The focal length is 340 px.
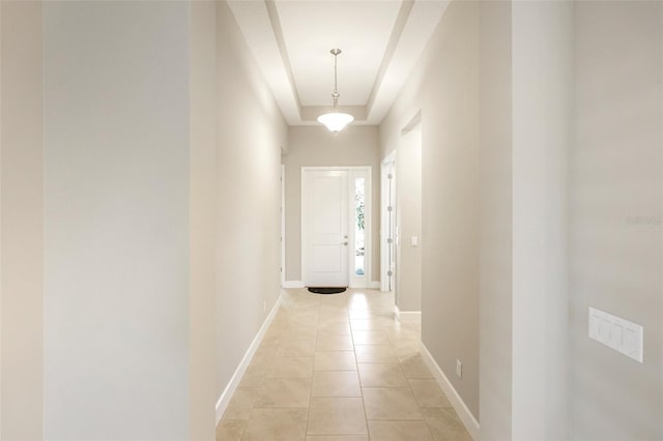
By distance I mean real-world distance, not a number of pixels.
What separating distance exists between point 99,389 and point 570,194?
2.04 meters

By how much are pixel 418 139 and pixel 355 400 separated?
3069 millimetres

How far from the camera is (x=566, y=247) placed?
125 cm

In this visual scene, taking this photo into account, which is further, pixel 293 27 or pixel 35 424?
pixel 293 27

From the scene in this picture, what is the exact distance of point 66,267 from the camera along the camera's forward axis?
1430 millimetres

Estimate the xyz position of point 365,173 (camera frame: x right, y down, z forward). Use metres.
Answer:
(0.61, -0.86, 6.16)

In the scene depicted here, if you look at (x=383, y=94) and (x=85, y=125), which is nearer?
(x=85, y=125)

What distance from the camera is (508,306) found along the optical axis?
4.15ft

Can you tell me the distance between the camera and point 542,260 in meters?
1.24

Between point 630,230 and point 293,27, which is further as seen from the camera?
point 293,27

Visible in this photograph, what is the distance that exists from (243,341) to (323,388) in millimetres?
830

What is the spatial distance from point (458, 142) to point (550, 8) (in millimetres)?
1172

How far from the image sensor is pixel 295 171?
6.16m

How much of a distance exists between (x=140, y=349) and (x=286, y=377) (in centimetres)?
169

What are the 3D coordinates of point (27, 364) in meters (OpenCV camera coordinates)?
(-1.23, 0.58, 1.36)

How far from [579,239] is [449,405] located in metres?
1.78

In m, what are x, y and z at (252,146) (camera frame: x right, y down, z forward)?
(-0.80, -0.74, 3.40)

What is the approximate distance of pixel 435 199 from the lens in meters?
2.89

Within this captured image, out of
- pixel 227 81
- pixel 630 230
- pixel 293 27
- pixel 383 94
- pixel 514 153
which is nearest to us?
pixel 630 230

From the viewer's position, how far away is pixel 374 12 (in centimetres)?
285

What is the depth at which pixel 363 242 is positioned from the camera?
626 centimetres

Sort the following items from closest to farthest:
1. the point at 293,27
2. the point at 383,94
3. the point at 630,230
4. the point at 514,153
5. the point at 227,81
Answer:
the point at 630,230 < the point at 514,153 < the point at 227,81 < the point at 293,27 < the point at 383,94

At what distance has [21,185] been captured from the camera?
52.2 inches
